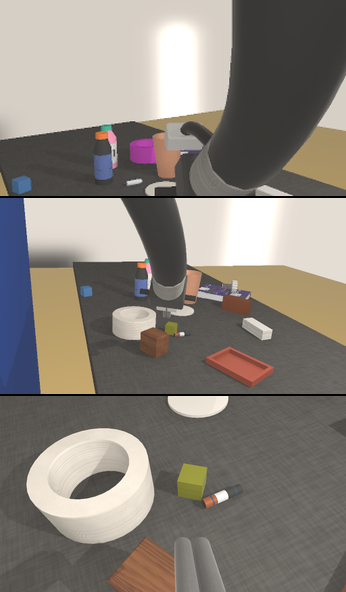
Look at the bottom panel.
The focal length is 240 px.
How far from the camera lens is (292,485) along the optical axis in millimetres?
253

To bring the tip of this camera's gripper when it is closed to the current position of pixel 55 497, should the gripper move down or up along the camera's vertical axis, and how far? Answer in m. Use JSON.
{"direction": "up", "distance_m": 0.026}

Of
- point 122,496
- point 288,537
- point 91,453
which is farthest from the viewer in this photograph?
point 91,453

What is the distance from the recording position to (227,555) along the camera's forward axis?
210 millimetres

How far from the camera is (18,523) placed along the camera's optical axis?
243 millimetres

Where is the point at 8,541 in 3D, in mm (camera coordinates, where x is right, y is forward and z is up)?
(-161, 231, -47)

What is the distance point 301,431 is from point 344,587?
0.196 m

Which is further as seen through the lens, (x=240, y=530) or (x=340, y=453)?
(x=340, y=453)

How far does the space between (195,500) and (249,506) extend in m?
0.056

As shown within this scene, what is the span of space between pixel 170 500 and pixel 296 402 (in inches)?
9.80

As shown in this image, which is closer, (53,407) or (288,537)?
(288,537)

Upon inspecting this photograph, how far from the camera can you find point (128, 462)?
24.7 centimetres

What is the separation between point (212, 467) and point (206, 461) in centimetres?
1.2

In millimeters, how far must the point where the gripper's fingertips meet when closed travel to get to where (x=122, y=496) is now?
101

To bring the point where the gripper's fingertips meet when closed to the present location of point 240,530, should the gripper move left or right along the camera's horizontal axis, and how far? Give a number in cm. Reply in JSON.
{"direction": "right", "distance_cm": 5.5}

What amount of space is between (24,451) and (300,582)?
346 millimetres

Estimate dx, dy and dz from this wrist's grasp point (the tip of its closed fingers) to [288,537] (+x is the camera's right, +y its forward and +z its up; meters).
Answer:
(0.097, 0.105, -0.012)

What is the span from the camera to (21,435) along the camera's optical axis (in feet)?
1.086

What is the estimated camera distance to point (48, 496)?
0.658 ft

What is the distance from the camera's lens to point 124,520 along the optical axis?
213mm

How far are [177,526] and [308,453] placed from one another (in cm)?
18.3

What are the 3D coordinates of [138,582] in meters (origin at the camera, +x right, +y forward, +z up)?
(-0.023, 0.153, -0.058)

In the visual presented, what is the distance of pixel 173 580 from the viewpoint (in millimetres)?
153

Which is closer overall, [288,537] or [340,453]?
[288,537]

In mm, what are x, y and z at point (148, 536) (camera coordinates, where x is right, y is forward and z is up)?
(-24, 226, -41)

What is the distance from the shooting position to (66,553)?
22.0 cm

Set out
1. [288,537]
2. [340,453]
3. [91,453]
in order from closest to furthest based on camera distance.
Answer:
1. [288,537]
2. [91,453]
3. [340,453]
